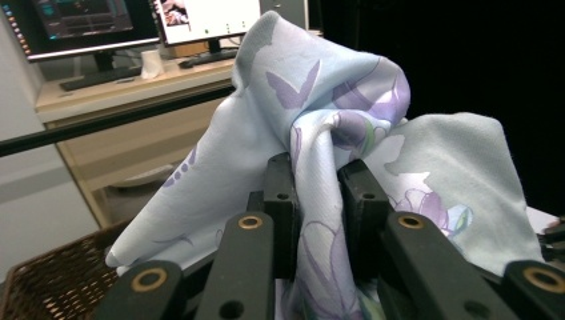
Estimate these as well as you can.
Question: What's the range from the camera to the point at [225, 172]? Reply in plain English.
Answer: Measured from the camera, the point at [225, 172] is 102 mm away.

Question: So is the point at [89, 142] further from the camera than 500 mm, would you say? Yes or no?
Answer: Yes

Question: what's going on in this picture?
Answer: a black gripper is pinching a pale blue cloth with purple butterflies and flowers, with a woven basket below and a desk with monitors behind.

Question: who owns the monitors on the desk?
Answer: can't tell from the photo

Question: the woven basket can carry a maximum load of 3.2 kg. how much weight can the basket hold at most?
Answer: it can hold up to 3.2 kg.

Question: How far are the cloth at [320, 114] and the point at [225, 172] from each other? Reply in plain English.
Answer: The 3D distance between the cloth at [320, 114] and the point at [225, 172] comes to 39 mm.

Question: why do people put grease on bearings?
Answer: grease cuts down friction and wear so the parts turn smoothly.

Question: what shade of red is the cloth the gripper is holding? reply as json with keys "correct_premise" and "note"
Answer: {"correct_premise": false, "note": "the cloth isn't red, it's pale blue with purple designs"}

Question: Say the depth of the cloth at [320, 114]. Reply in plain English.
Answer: As far as I can tell, the cloth at [320, 114] is 92 mm from the camera.

